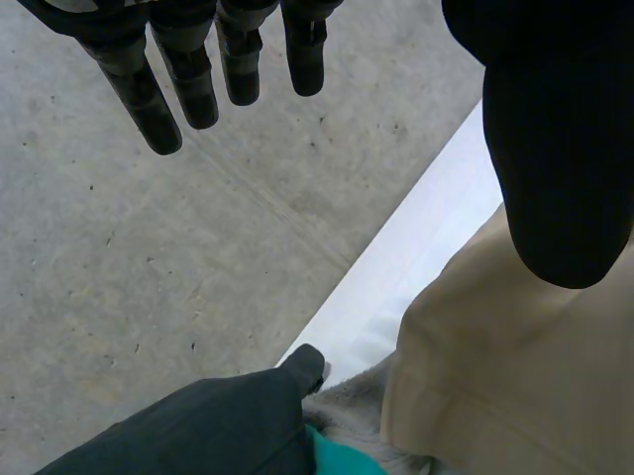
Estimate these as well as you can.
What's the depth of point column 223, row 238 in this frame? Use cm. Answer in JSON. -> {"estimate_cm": 50.6}
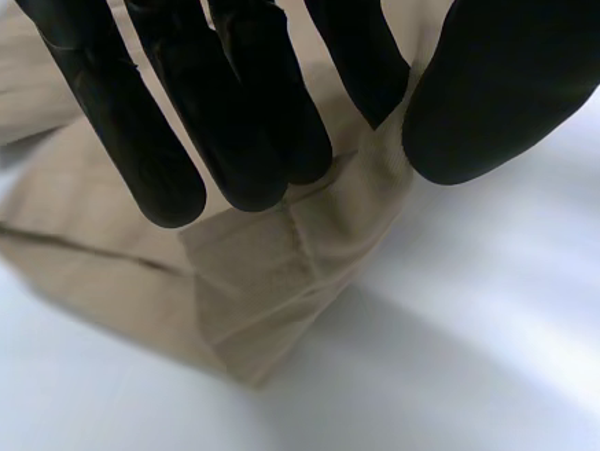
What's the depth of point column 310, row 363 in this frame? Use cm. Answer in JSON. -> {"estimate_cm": 21.6}
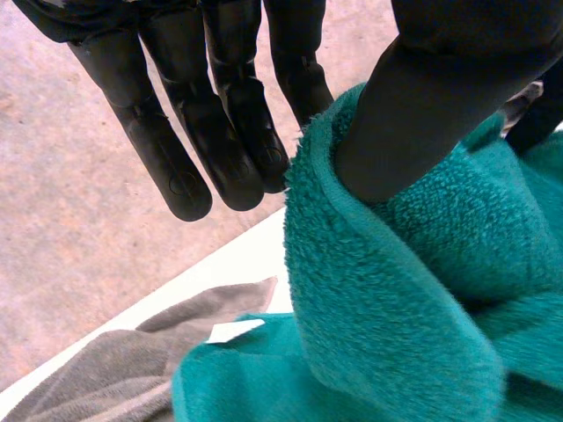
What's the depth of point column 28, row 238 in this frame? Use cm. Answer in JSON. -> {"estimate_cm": 59.0}
